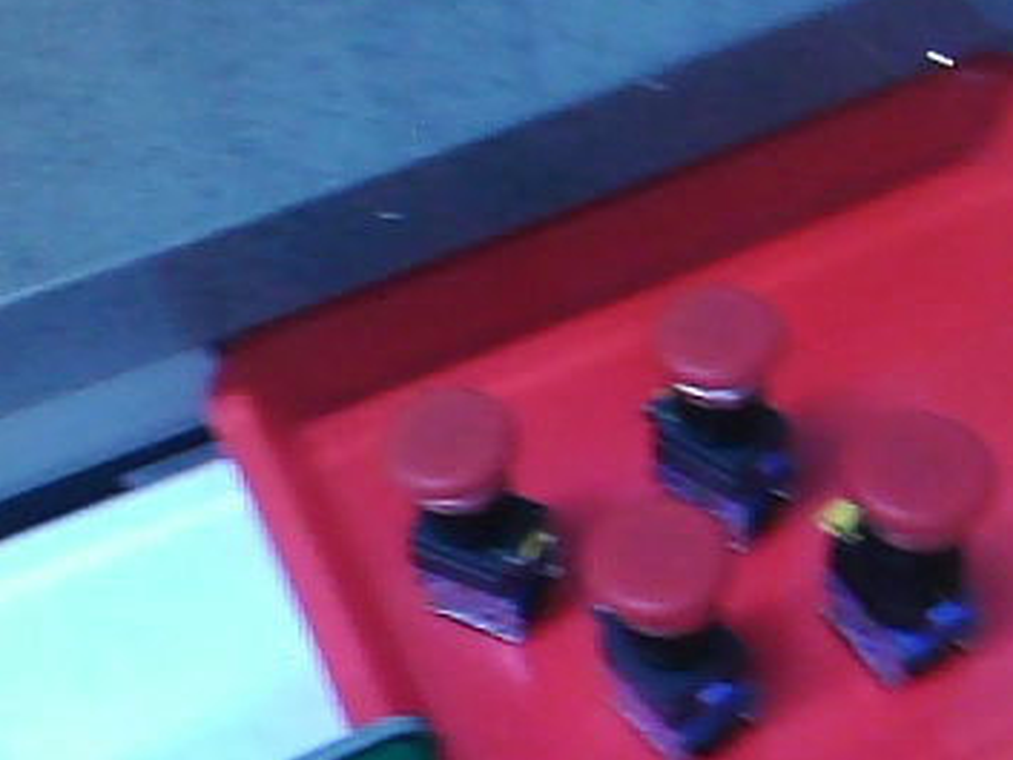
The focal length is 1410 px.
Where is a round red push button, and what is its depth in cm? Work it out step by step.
Pixel: (922, 477)
Endpoints: (850, 480), (994, 480)
Size in the image = 994 - 850 = 144 px
Actual size ~ 3.5 cm
Distance = focal length * actual size / size in the image = 1410 * 3.5 / 144 = 34.3 cm
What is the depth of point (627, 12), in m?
0.454
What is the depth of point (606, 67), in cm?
44.5
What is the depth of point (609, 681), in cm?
40.0
